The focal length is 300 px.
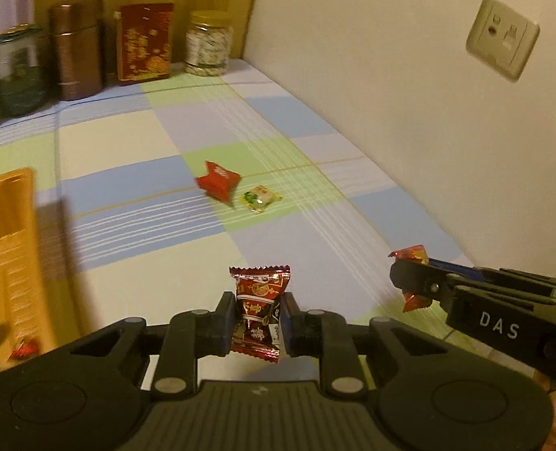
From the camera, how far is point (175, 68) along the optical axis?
0.59 m

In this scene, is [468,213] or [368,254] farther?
[468,213]

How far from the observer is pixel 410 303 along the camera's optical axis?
0.18 metres

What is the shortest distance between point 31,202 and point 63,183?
4.50 inches

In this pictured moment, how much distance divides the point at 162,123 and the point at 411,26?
0.41 metres

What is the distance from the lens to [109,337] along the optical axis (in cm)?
7.9

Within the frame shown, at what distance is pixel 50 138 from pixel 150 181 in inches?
8.40

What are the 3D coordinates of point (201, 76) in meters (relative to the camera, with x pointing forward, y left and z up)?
(0.580, 0.161, 0.322)

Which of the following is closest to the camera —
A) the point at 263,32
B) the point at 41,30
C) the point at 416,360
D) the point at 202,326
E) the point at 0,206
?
the point at 416,360

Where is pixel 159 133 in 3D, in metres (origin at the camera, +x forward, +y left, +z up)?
(0.416, 0.176, 0.139)

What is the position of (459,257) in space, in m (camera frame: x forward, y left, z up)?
(0.385, -0.266, -0.046)

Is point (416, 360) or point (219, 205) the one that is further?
point (219, 205)

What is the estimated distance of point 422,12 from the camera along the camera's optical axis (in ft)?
1.05

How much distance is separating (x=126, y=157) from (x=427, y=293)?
0.38m

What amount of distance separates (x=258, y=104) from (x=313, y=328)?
0.52 metres

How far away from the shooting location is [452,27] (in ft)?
0.96

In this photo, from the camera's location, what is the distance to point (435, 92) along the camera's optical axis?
1.186 feet

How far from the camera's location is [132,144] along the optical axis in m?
0.39

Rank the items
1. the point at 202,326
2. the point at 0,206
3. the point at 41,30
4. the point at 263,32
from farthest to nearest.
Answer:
the point at 263,32 > the point at 41,30 > the point at 0,206 > the point at 202,326

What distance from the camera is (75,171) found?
329 millimetres

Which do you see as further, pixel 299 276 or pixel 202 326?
pixel 299 276

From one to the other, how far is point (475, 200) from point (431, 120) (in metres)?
0.13

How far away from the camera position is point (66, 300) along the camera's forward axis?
8.75 inches
